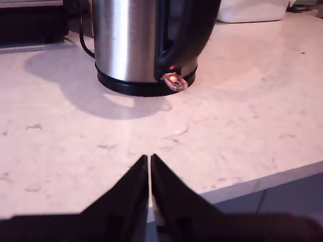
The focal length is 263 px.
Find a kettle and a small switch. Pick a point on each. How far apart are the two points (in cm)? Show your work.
Kettle: at (124, 20), depth ≈ 29.4 cm
Small switch: at (175, 82), depth ≈ 31.6 cm
Offset in the image plane ≈ 9.0 cm
Depth offset = 31.6 − 29.4 = 2.2 cm
Total distance = √(offset in the image plane² + depth offset²) = √(9.0² + 2.2²) = 9.3 cm
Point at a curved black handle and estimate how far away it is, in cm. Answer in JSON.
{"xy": [198, 15], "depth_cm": 22.6}
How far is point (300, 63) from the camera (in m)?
0.449
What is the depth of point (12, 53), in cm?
46.7
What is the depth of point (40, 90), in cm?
35.3
